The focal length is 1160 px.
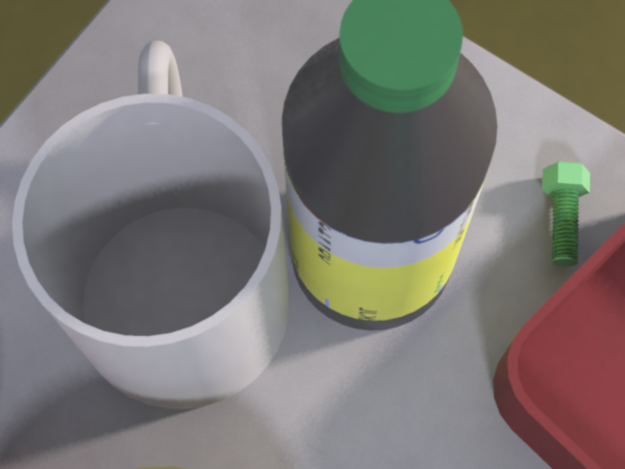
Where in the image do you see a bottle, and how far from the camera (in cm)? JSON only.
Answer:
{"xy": [384, 161], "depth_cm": 30.6}

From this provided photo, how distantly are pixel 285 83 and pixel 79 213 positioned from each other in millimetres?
110

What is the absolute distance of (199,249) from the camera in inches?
17.28

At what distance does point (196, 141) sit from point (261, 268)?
6.2 cm

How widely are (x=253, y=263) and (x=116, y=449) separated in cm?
8.4

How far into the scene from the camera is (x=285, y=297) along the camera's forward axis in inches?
15.95

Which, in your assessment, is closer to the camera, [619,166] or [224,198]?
[224,198]

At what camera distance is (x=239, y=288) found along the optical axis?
43.4 cm

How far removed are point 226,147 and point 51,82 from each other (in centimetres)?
12.7

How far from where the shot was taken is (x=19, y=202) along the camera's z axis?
0.347m

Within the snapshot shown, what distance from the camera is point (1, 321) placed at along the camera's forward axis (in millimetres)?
434

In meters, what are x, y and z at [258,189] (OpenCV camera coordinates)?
(-0.018, -0.015, 0.379)

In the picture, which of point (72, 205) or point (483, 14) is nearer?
point (72, 205)

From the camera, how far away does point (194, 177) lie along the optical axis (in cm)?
41.4

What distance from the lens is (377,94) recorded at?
283 millimetres

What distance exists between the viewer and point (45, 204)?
36.7 cm

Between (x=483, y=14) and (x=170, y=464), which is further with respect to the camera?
(x=483, y=14)

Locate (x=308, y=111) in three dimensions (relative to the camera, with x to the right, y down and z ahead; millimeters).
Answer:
(-1, -33, 316)
